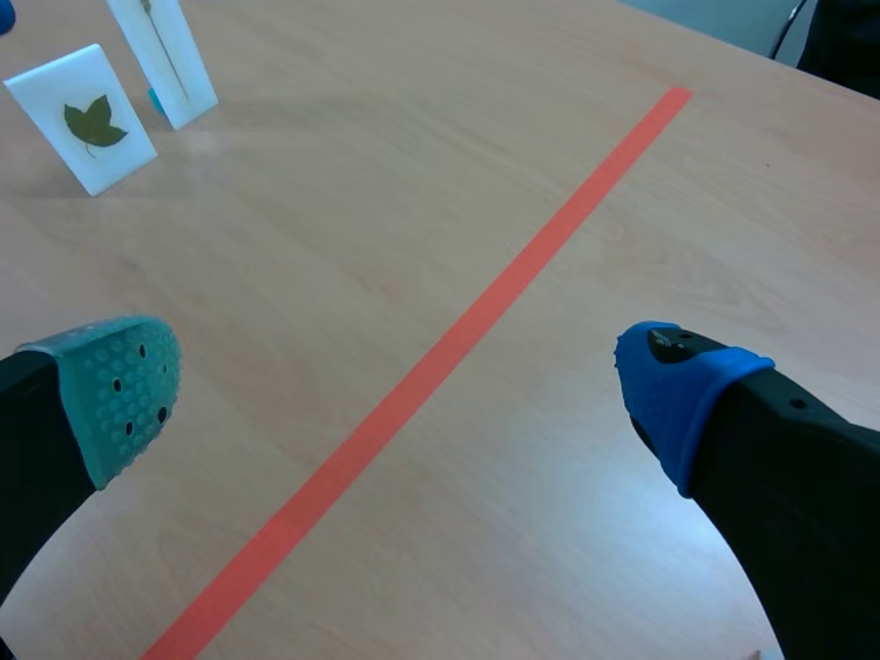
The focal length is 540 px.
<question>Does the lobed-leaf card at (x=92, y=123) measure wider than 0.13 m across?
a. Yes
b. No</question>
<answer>b.</answer>
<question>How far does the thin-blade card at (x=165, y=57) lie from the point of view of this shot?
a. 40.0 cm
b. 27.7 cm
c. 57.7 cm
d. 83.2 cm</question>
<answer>a.</answer>
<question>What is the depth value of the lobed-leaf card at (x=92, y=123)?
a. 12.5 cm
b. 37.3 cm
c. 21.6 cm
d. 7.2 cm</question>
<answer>b.</answer>
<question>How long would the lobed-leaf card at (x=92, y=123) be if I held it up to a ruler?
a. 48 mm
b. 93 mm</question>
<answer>b.</answer>
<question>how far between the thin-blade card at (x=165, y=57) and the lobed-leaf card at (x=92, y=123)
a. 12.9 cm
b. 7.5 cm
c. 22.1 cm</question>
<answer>b.</answer>
